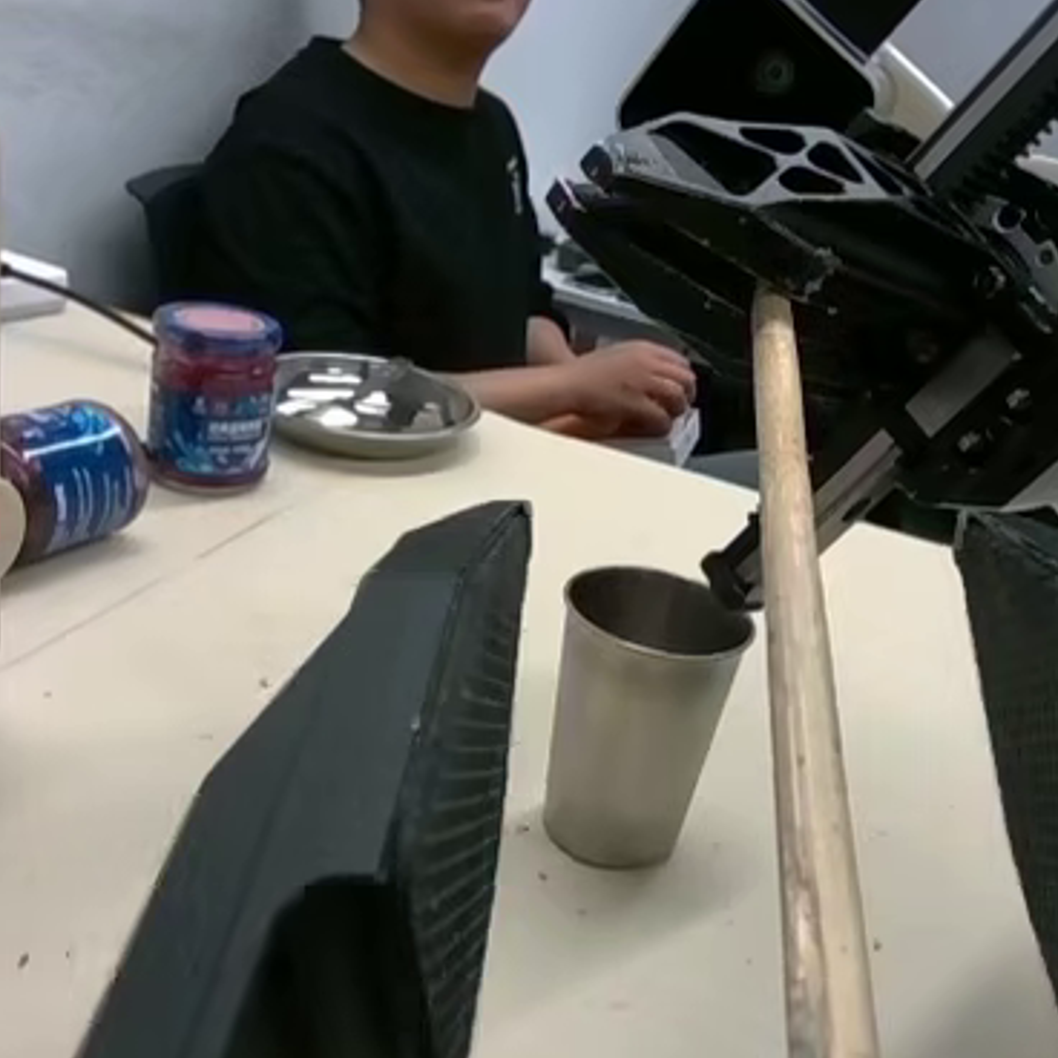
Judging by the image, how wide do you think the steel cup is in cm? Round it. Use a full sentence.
From the image, the width of the steel cup is estimated at 5 centimeters.
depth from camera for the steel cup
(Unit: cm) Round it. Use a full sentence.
Seen from the camera, the steel cup lies at a depth of 35 centimeters.
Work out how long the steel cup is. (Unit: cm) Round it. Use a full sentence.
At its longest, the steel cup measures roughly 10 centimeters.
